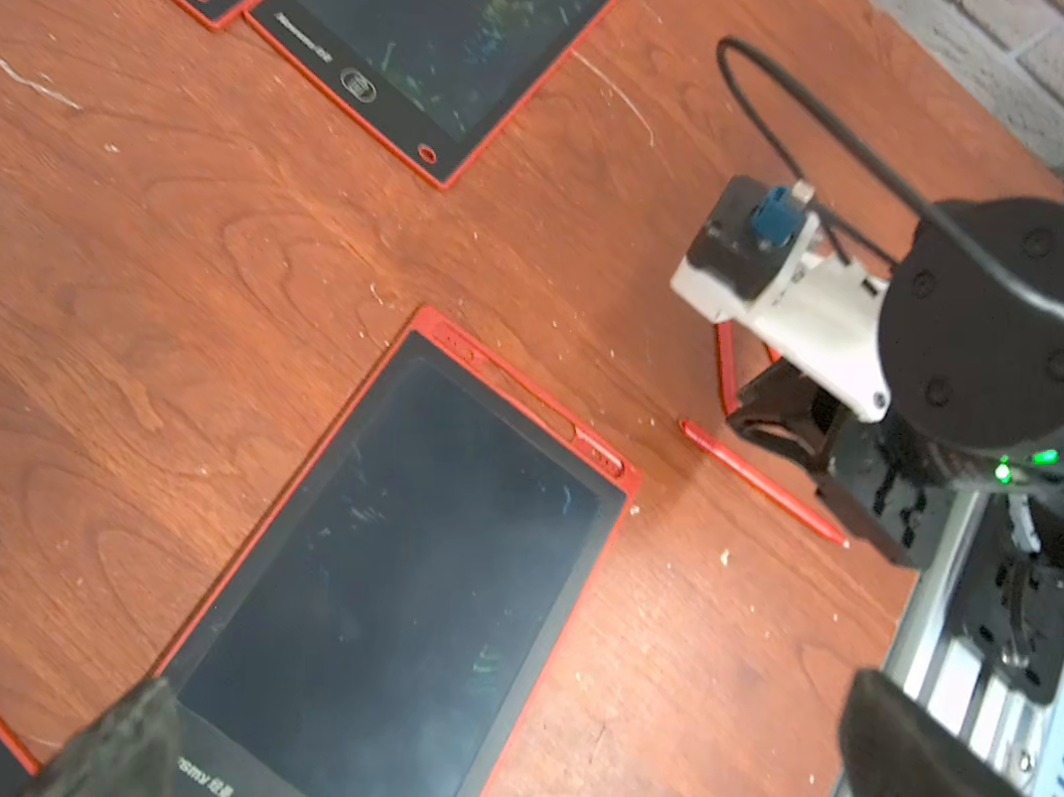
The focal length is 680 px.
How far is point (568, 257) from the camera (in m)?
0.381
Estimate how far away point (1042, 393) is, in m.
0.143
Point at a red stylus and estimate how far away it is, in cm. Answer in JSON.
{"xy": [702, 436], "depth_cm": 36.9}
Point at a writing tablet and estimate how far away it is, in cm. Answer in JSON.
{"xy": [352, 666], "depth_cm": 29.3}
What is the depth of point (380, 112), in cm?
37.2
